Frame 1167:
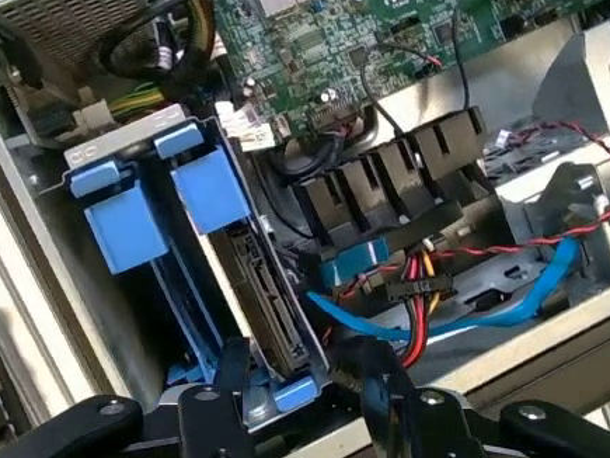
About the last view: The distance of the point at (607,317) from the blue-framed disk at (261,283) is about 14 cm.
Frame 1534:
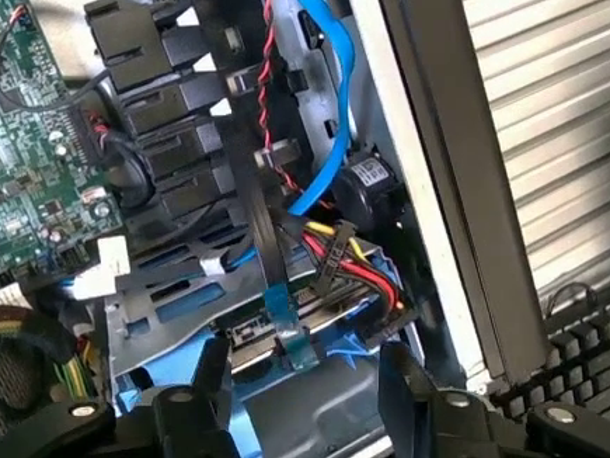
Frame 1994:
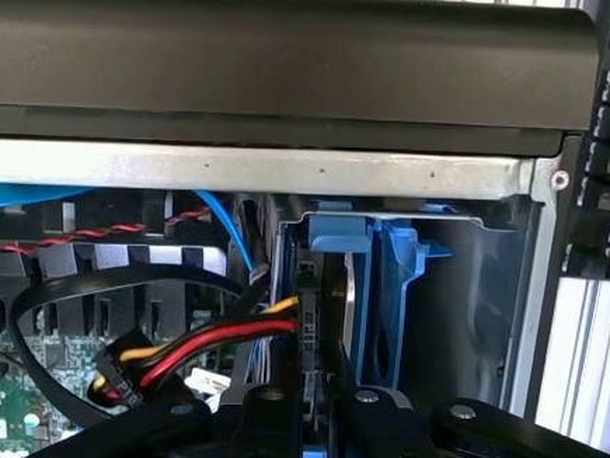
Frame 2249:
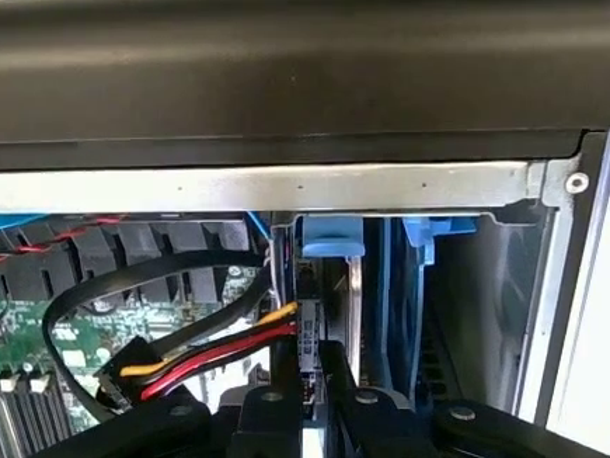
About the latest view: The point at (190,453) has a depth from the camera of 10 cm.
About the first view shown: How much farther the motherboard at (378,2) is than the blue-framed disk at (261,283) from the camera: 13 cm.
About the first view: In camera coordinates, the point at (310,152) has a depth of 34 cm.
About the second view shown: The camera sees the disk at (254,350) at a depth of 21 cm.
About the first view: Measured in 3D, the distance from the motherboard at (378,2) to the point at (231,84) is 13 cm.
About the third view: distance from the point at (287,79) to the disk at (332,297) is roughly 7 cm
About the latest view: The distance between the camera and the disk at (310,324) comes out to 16 cm.
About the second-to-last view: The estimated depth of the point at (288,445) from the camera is 9 cm.
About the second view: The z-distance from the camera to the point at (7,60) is 28 cm.
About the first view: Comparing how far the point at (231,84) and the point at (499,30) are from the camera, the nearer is the point at (231,84).
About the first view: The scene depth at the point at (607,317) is 23 cm.
